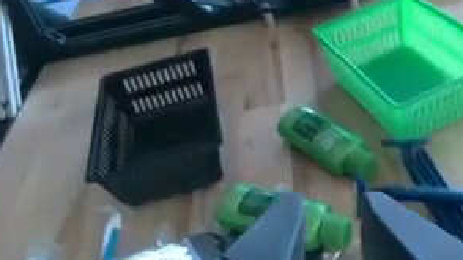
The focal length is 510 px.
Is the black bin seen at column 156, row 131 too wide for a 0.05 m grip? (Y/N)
Y.

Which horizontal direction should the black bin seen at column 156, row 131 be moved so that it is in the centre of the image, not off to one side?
right

